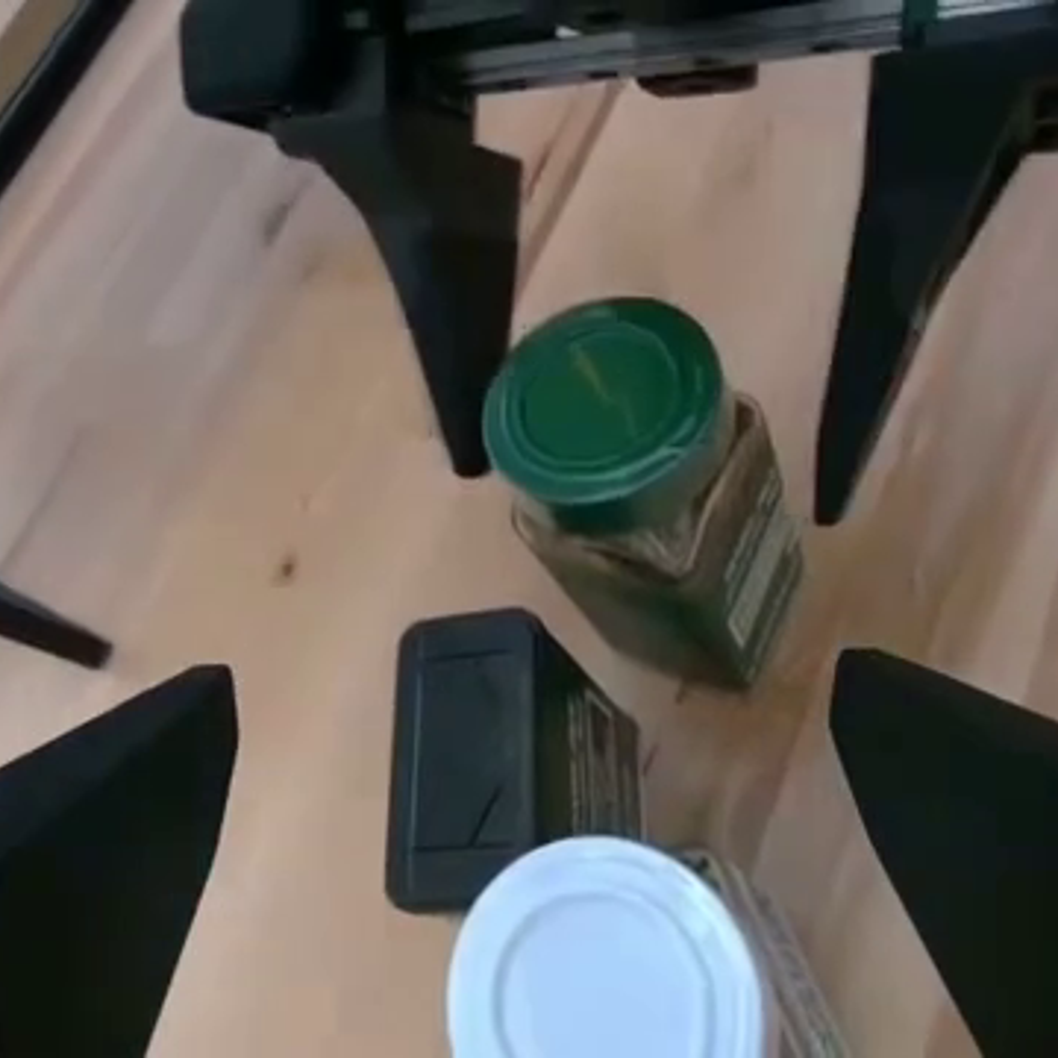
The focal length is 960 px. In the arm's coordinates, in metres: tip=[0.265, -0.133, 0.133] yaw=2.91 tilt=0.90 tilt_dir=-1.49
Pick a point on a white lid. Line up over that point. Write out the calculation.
White lid: pixel (603, 971)
Spot straight below the gripper: (703, 882)
Gap right in the image ≈ -0.002 m
Gap up in the image ≈ -0.026 m
Image right, in the arm's axes = (cos(yaw), sin(yaw)) = (cos(2.91), sin(2.91)) = (-0.973, 0.230)
Image up, in the arm's axes = (-sin(yaw), cos(yaw)) = (-0.230, -0.973)
Move = gap right × image right + gap up × image up = -0.002 × (-0.973, 0.230) + (-0.026) × (-0.230, -0.973) = (0.008, 0.025) m
Goal = tip + move = (0.265, -0.133) + (0.008, 0.025) = (0.273, -0.108) m
Distance to move = √(0.008² + 0.025²) = 0.026 m
Already lined up (within 0.02 m)? 0.026 ≥ 0.02, so no
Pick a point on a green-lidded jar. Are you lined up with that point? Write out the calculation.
Green-lidded jar: pixel (624, 439)
Spot straight below the gripper: (703, 882)
Gap right in the image ≈ 0.008 m, after correcting for the viewing angle (in raw pixels, the point is left of the landing spot)
Gap up in the image ≈ 0.058 m
Image right, in the arm's axes = (cos(yaw), sin(yaw)) = (cos(2.91), sin(2.91)) = (-0.973, 0.230)
Image up, in the arm's axes = (-sin(yaw), cos(yaw)) = (-0.230, -0.973)
Move = gap right × image right + gap up × image up = 0.008 × (-0.973, 0.230) + 0.058 × (-0.230, -0.973) = (-0.021, -0.055) m
Goal = tip + move = (0.265, -0.133) + (-0.021, -0.055) = (0.244, -0.188) m
Distance to move = √((-0.021)² + (-0.055)²) = 0.059 m
Lined up (within 0.02 m)? 0.059 ≥ 0.02, so no
